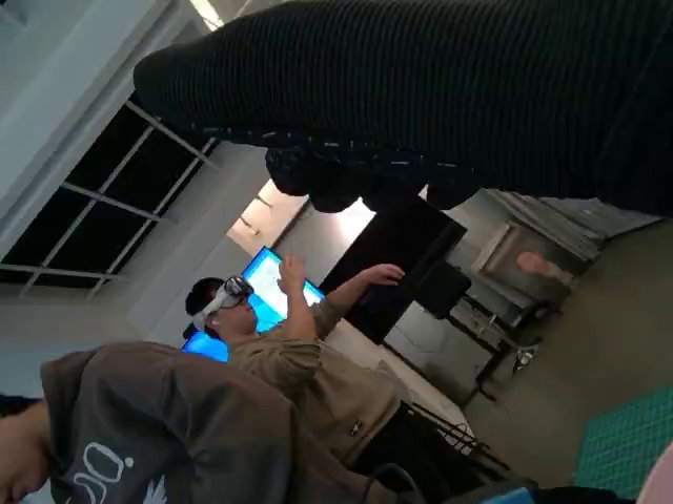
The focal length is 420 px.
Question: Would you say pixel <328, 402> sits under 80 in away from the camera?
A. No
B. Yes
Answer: B.

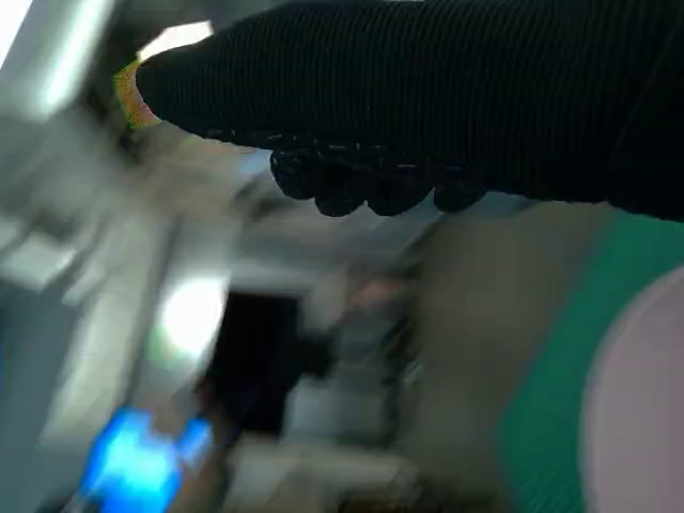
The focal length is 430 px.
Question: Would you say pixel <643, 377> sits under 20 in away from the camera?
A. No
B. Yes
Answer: B.

